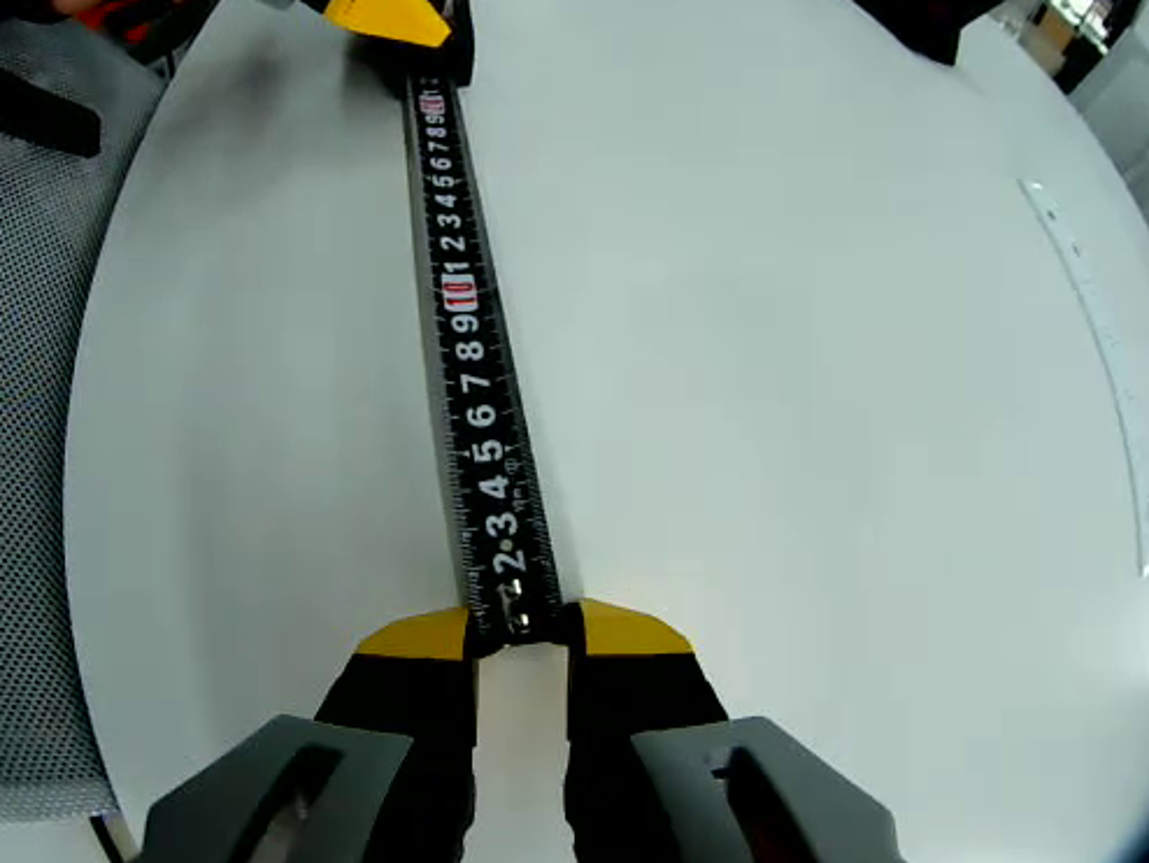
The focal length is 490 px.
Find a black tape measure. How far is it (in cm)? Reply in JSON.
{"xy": [489, 478], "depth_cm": 11.7}
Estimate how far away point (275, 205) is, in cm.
18.3
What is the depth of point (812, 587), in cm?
12.4
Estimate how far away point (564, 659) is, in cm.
11.8
